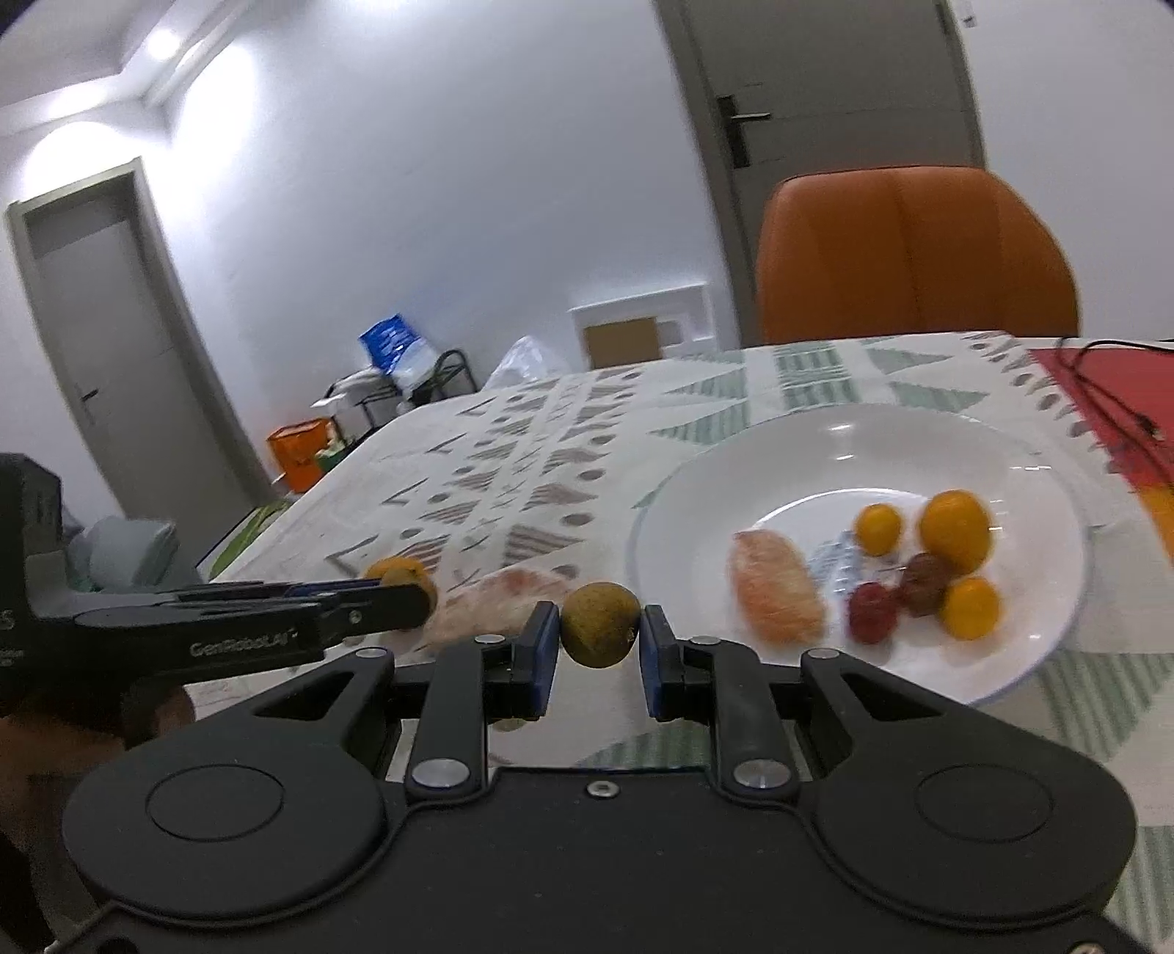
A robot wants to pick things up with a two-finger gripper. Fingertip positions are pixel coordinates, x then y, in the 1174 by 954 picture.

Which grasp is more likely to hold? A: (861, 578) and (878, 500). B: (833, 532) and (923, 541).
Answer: A

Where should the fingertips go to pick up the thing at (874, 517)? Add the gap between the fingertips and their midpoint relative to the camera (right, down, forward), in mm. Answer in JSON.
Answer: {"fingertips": [[855, 573], [894, 502]], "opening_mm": 57, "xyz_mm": [129, 24, 235]}

